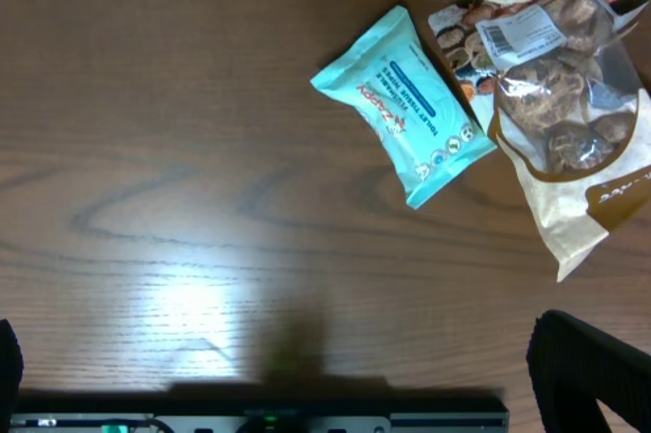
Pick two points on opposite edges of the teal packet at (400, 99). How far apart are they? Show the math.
Real span: about 12.2 cm
Endpoints: (355, 43), (459, 172)
Span in pixels = sqrt((459 - 355)^2 + (172 - 43)^2) = 166 px
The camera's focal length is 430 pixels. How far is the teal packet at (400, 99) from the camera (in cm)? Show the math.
Distance = focal length * real span / span in pixels = 430 * 12.2 / 166 = 31.6 cm
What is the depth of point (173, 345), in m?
0.370
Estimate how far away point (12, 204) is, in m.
0.350
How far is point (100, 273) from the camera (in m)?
0.359
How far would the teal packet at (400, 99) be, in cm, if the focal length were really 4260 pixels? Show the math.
Distance = focal length * real span / span in pixels = 4260 * 12.2 / 166 = 313.1 cm
